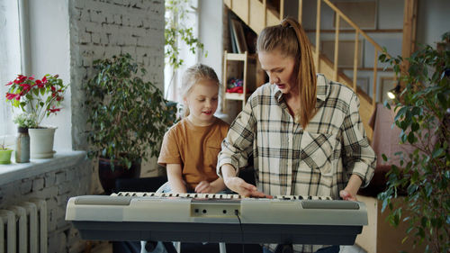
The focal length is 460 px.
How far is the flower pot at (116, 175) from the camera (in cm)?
302.9
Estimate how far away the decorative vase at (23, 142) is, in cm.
250.4
